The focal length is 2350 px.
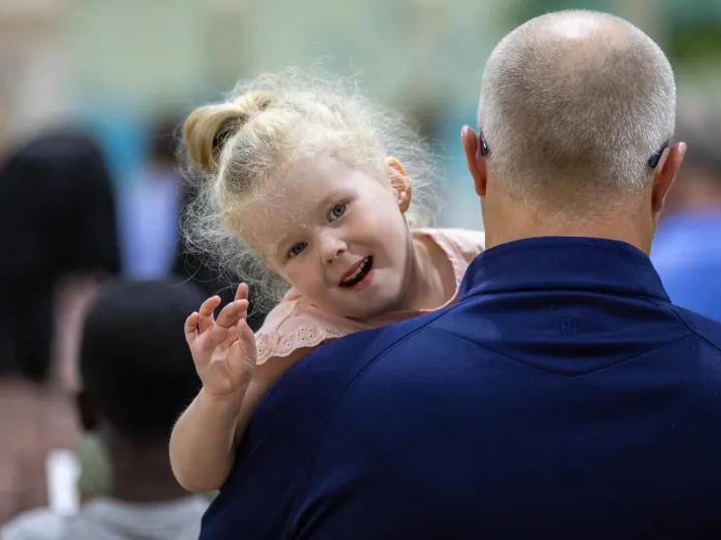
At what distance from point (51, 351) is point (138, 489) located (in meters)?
4.41

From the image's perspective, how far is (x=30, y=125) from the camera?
18579mm

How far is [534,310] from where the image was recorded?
9.71 feet

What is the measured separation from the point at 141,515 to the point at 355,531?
184 cm

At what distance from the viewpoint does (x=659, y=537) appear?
2789 millimetres

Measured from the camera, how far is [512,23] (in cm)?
1823

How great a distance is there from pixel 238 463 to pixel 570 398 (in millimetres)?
585

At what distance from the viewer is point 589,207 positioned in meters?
3.06

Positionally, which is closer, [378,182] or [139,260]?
[378,182]

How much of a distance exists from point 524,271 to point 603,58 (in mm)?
310

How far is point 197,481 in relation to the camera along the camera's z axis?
3.30 meters

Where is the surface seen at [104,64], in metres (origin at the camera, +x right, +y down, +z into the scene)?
(-2.13, -1.72, 19.58)

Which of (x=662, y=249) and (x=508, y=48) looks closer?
(x=508, y=48)

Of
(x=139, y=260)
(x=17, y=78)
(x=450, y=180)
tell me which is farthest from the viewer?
(x=17, y=78)

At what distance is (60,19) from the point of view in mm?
19970

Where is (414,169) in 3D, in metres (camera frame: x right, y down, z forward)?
(0.10, -0.19, 4.41)

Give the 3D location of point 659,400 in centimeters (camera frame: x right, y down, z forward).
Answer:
(36, 16, 284)

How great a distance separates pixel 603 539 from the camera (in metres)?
2.79

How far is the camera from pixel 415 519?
283 centimetres

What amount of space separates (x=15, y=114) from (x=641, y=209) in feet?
53.0

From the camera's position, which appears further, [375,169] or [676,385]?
[375,169]

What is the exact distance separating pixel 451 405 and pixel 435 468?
0.28 ft

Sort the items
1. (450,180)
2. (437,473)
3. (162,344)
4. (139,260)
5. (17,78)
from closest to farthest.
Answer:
(437,473), (162,344), (139,260), (450,180), (17,78)
